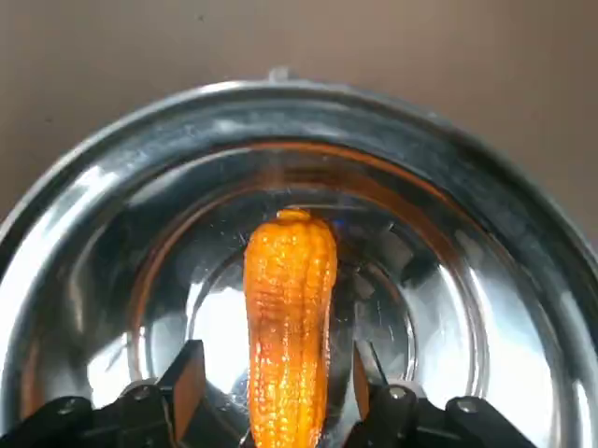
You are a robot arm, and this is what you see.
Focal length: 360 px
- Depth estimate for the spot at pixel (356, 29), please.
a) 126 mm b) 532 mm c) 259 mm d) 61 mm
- c) 259 mm
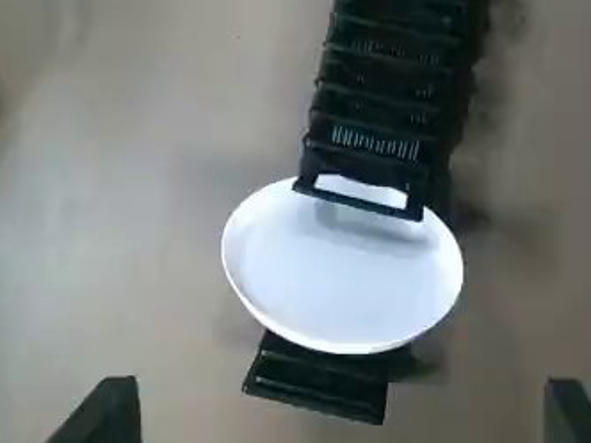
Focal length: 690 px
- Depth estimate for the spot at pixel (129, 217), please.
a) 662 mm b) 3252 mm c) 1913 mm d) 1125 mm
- a) 662 mm
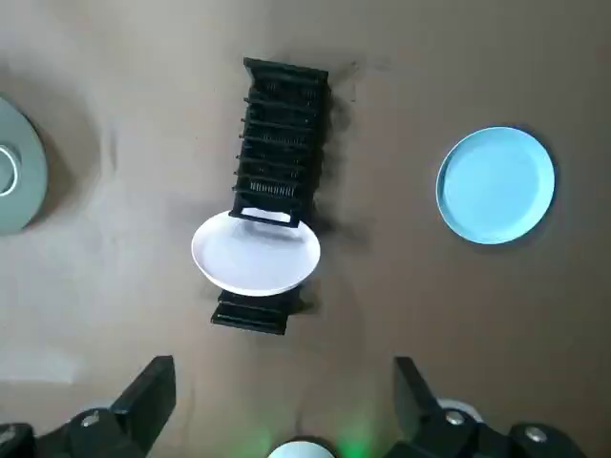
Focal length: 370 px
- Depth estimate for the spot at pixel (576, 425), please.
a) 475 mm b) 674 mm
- b) 674 mm
